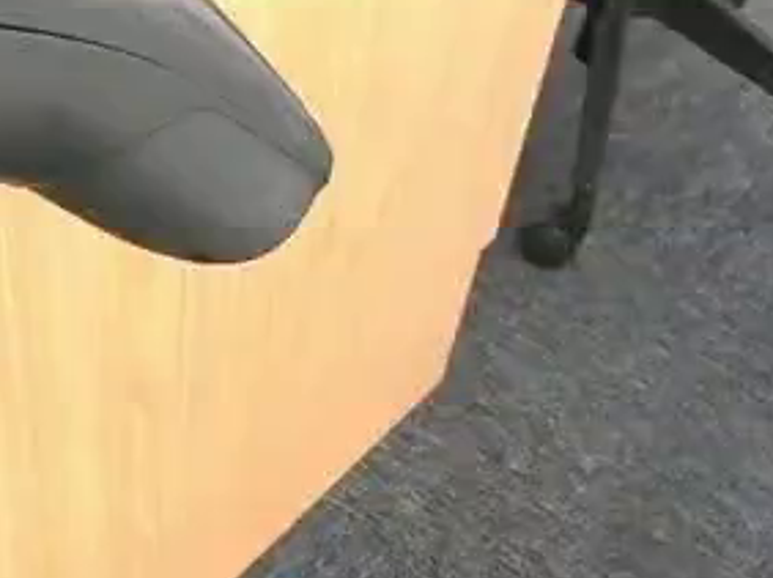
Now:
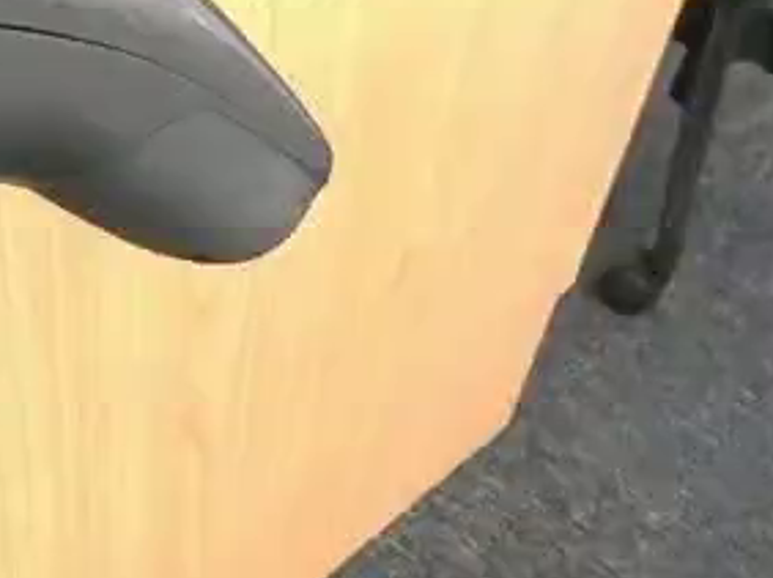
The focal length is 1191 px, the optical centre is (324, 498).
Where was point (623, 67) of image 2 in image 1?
[525, 30]
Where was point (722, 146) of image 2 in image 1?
[627, 102]
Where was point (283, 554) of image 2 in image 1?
[234, 516]
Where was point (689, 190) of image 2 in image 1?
[599, 144]
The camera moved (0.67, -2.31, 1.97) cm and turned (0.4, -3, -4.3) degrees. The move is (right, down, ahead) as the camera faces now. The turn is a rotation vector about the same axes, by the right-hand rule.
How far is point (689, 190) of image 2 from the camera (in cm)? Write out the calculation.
Match in image 1: (599, 144)
Lens distortion: small
Without the rotation = (599, 144) rotated by (-0.4, 3, 4.3) degrees = (691, 172)
Shift in y = 172 − 190 = -18 px
Pixels from centre = 172 − 498 = -326 px
Depth = (focal length × move down − pixels from centre × move ahead) / shift = (1191 × (-2.31) − (-326) × 1.97) / (-18) = (-2751.21 − (-642.22)) / (-18) = -2108.99 / (-18) = 117.2 cm
